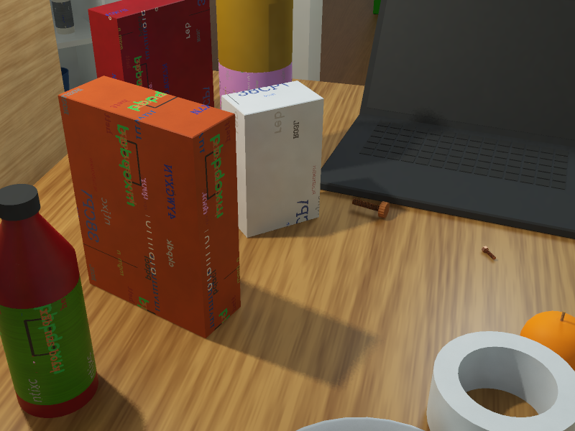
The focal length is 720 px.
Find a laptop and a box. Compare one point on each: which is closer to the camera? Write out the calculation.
Laptop: pixel (468, 113), depth: about 102.7 cm
Box: pixel (156, 200), depth: about 61.5 cm
Compare the depths: 61.5 < 102.7
Closer: box
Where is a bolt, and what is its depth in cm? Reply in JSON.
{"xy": [372, 206], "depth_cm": 84.8}
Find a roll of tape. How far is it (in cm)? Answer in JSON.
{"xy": [503, 372], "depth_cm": 60.6}
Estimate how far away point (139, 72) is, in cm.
90.8
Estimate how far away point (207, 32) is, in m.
0.975
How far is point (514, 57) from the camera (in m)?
1.007
